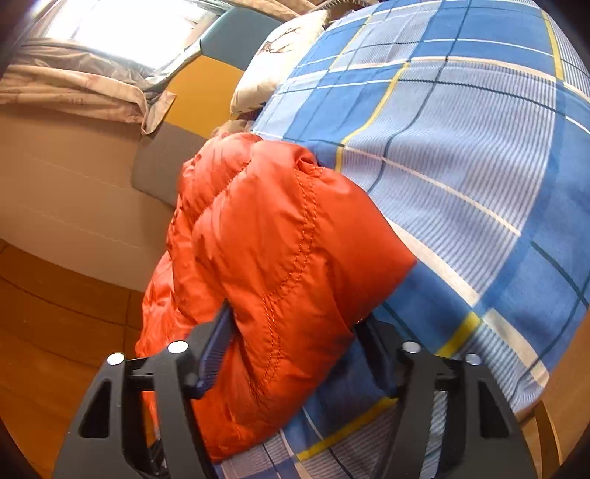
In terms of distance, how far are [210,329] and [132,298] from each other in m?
1.844

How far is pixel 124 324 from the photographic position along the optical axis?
1.163 m

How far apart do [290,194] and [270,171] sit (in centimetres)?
1.6

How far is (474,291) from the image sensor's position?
8.3 cm

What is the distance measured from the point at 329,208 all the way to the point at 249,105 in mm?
805

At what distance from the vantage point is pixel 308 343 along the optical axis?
0.083m

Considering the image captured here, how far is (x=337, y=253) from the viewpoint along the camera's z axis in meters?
0.078

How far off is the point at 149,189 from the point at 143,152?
205 mm

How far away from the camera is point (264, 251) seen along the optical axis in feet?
0.299

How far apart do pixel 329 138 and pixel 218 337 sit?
21.1 cm

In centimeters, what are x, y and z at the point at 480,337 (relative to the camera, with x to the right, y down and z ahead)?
(8.8, 4.4, 7.4)

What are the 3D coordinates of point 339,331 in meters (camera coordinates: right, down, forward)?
(0.017, 0.034, 0.082)

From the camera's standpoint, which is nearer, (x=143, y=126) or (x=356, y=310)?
(x=356, y=310)

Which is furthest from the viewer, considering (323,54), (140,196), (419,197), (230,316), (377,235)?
(140,196)

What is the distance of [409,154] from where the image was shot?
0.136m

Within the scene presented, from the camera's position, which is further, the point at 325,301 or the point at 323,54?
the point at 323,54

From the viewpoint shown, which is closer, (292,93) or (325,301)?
(325,301)

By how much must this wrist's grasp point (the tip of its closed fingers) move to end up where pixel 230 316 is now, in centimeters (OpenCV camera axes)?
(-3.2, -0.3, -3.0)

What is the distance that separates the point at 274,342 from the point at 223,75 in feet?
3.864

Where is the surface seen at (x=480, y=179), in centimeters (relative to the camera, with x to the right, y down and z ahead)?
(10.6, -3.8, 9.3)

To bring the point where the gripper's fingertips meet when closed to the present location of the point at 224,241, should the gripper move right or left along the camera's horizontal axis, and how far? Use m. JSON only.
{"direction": "left", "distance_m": 0.033}

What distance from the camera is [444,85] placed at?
12.1cm

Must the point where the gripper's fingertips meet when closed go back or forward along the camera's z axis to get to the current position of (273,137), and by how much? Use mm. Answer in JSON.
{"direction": "forward", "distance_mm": 205}

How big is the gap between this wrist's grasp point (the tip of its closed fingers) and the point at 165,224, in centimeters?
155.3

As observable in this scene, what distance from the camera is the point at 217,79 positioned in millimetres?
821

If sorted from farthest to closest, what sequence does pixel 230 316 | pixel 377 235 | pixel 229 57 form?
pixel 229 57 → pixel 230 316 → pixel 377 235

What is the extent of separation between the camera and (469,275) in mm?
87
